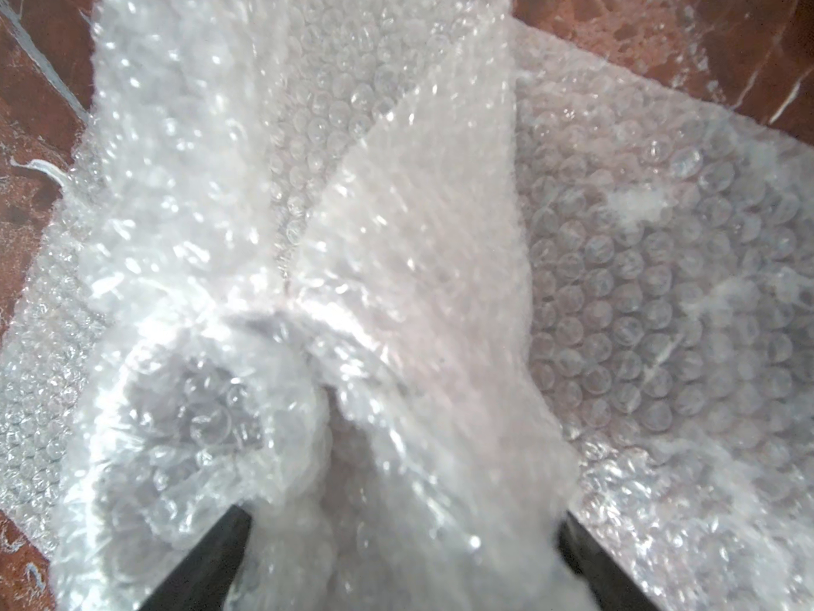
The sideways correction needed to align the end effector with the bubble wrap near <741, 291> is 4.6 in to the right.
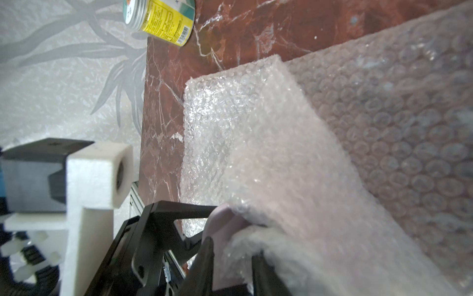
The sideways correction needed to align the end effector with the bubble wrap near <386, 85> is 4.2 in to the right.
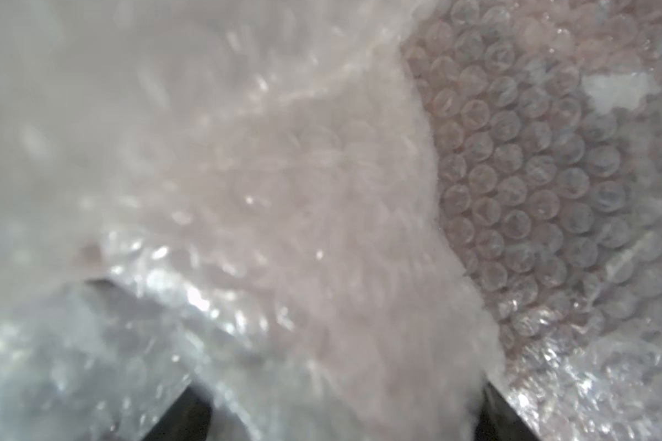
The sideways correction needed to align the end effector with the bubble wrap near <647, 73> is 3.8 in to the right.
